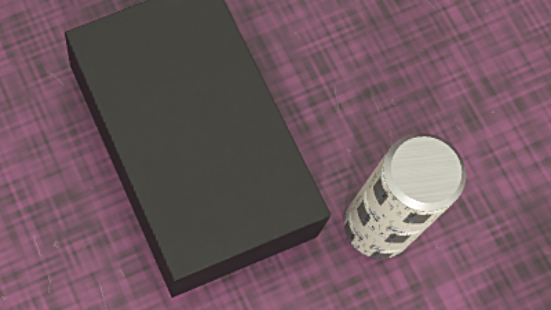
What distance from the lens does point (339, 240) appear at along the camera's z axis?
745 mm

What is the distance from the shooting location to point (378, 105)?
78.8 cm

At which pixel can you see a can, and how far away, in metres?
(404, 194), 0.621 metres

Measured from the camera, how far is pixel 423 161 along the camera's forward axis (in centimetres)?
63.0

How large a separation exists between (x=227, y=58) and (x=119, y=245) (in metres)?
0.163

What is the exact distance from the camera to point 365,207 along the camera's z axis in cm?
67.9

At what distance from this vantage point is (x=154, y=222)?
668 mm

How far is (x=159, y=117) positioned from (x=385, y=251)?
193 millimetres

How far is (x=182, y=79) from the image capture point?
708mm

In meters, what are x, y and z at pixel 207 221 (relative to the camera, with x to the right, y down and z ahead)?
(-0.048, 0.046, 0.673)

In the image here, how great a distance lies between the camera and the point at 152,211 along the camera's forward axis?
2.199 feet

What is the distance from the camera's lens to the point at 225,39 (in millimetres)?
723

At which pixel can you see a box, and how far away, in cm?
(194, 135), 69.4 cm

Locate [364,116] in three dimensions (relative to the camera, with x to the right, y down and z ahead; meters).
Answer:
(0.070, -0.030, 0.784)
